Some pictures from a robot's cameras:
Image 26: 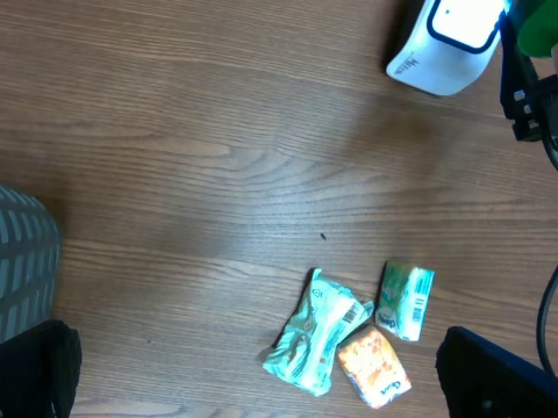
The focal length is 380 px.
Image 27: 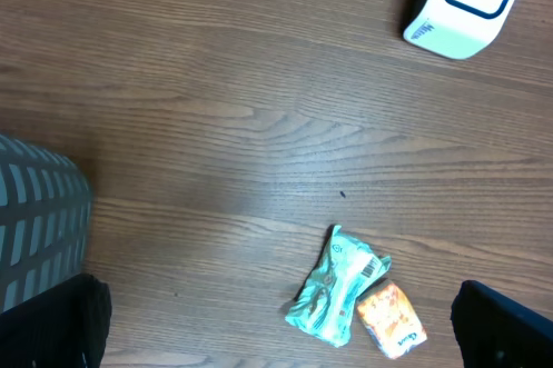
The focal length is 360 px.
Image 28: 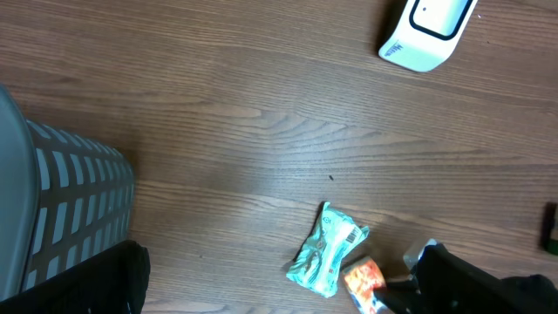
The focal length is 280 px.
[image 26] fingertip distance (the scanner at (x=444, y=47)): 0.40 meters
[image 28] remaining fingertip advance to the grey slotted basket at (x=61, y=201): 0.08 meters
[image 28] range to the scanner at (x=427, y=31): 0.37 meters
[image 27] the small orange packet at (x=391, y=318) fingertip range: 0.36 meters
